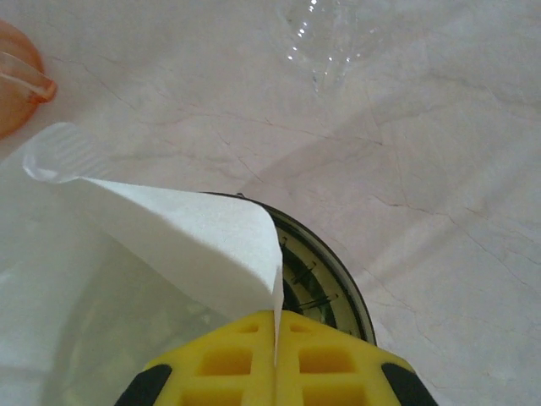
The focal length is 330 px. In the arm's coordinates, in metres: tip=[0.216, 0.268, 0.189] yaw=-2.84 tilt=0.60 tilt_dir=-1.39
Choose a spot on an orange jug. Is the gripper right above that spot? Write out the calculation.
Orange jug: pixel (25, 88)
Going straight down, the gripper lands at: (253, 279)
Gap right in the picture ≈ -0.150 m
Gap up in the picture ≈ 0.129 m
Picture right, in the arm's axes = (cos(yaw), sin(yaw)) = (cos(-2.84), sin(-2.84)) = (-0.955, -0.297)
Picture up, in the arm's axes = (-sin(yaw), cos(yaw)) = (0.297, -0.955)
Move = gap right · picture right + gap up · picture up = -0.150 · (-0.955, -0.297) + 0.129 · (0.297, -0.955) = (0.182, -0.079) m
Target = tip + move = (0.216, 0.268) + (0.182, -0.079) = (0.398, 0.189) m
Length of the move = √(0.182² + (-0.079)²) = 0.198 m
Lined up (within 0.02 m)? 0.198 ≥ 0.02, so no
